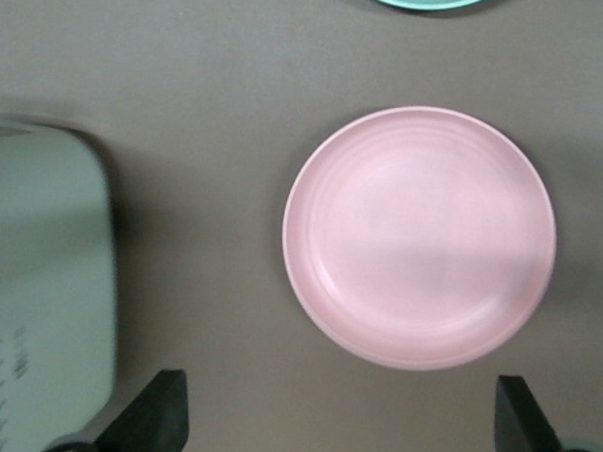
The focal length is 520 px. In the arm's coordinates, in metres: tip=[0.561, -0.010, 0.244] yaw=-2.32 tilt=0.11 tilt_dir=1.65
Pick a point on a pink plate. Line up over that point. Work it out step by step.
Pink plate: at (420, 216)
Spot straight below the gripper: (386, 231)
Error right in the picture ≈ 0.026 m
Error up in the picture ≈ 0.012 m
Picture right, in the arm's axes = (cos(yaw), sin(yaw)) = (cos(-2.32), sin(-2.32)) = (-0.681, -0.732)
Picture up, in the arm's axes = (-sin(yaw), cos(yaw)) = (0.732, -0.681)
Move = error right · picture right + error up · picture up = 0.026 · (-0.681, -0.732) + 0.012 · (0.732, -0.681) = (-0.009, -0.027) m
New position = tip + move = (0.561, -0.010) + (-0.009, -0.027) = (0.552, -0.037) m
Distance to move = √((-0.009)² + (-0.027)²) = 0.028 m
Lined up to begin with (within 0.02 m)? 0.028 ≥ 0.02, so no
